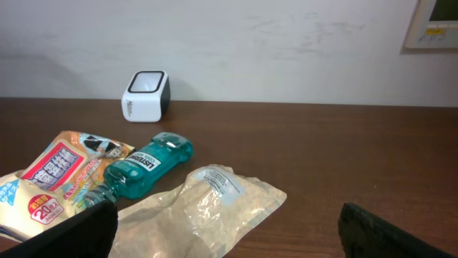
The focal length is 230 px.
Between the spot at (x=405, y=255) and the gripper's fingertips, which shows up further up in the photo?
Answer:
the gripper's fingertips
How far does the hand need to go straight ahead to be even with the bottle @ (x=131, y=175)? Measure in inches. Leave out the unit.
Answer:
8
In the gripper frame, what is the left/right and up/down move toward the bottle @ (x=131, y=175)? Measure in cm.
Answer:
left by 13, then down by 12
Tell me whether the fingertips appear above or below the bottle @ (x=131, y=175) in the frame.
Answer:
below
